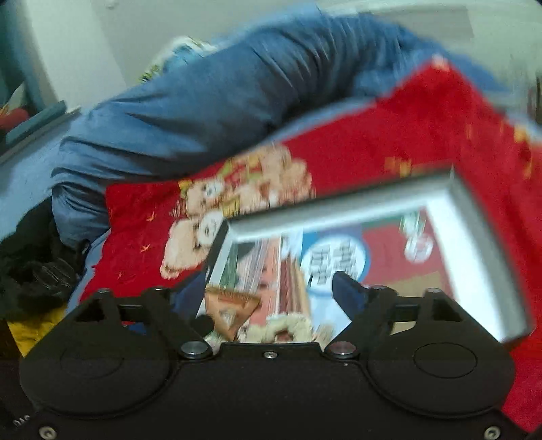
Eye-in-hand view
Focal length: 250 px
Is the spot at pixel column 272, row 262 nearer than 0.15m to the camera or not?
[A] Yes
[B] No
B
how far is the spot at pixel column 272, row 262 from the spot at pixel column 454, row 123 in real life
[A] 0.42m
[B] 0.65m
A
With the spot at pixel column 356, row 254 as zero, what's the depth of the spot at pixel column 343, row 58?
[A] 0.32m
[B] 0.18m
A
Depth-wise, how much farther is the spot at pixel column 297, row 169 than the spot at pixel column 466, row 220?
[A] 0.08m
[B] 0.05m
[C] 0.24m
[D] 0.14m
C
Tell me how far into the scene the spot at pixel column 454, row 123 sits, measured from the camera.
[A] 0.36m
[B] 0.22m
A
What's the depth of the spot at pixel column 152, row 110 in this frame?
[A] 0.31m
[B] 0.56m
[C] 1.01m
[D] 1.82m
B
